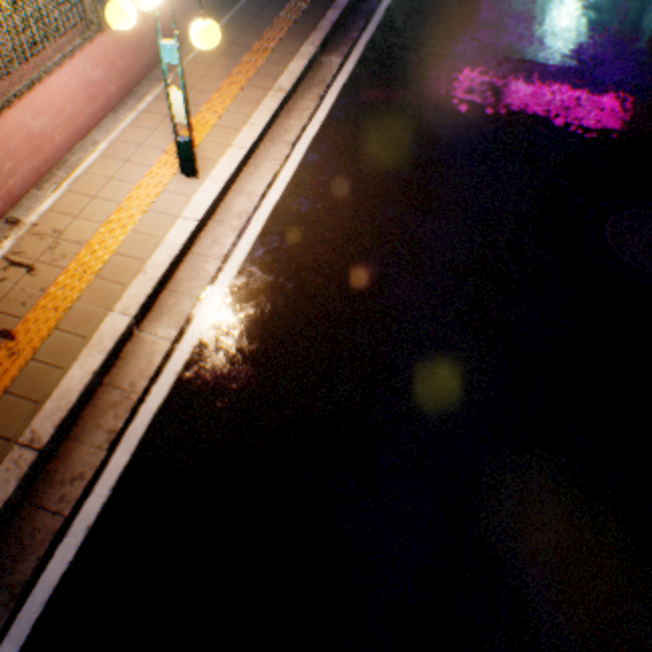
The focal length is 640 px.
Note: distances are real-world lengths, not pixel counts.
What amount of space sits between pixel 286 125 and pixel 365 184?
5.07 feet

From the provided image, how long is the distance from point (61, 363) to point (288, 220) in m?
2.81

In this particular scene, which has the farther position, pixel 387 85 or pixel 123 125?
pixel 387 85

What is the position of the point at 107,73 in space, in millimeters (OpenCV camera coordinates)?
(-2746, -3191, 7605)

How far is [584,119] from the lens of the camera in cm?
846

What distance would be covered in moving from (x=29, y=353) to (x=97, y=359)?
61 centimetres

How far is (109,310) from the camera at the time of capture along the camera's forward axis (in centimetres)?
601

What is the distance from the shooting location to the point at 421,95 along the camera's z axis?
8.77 metres

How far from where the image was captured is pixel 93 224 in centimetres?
672

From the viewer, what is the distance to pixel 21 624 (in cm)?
465

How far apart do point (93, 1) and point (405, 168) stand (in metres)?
4.19

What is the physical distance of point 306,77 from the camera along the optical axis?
29.5 feet

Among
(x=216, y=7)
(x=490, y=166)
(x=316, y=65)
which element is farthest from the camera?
(x=216, y=7)

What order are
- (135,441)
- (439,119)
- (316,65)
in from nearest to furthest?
(135,441), (439,119), (316,65)

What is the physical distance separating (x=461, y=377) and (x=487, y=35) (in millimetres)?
6741

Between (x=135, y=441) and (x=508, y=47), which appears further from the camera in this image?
(x=508, y=47)

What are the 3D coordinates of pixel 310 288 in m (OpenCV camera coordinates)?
(-0.16, -0.42, 6.51)

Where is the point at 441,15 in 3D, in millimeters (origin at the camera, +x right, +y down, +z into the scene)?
(2004, -5391, 10389)

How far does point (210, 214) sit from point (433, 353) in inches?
113

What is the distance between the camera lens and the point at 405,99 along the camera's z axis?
870cm

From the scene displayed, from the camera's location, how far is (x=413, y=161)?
7815mm

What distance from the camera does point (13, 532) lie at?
196 inches

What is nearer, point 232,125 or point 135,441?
point 135,441
